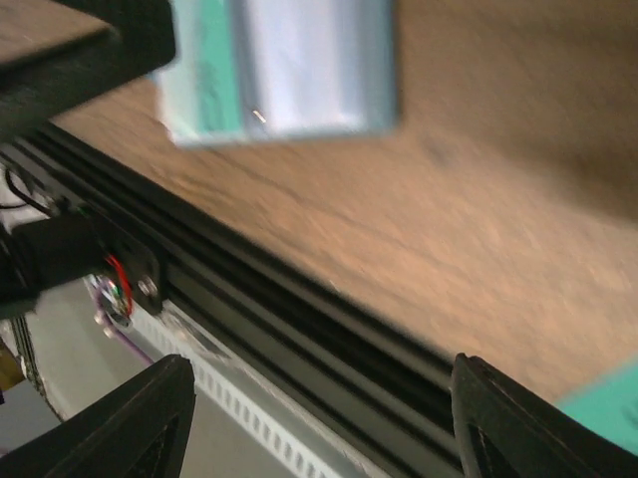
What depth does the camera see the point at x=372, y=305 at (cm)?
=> Roughly 20.5 cm
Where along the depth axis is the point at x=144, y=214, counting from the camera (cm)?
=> Roughly 32.7 cm
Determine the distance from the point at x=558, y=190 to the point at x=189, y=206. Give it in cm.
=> Roughly 22.7 cm
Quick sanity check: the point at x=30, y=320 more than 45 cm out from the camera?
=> Yes
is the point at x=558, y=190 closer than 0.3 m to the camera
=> Yes
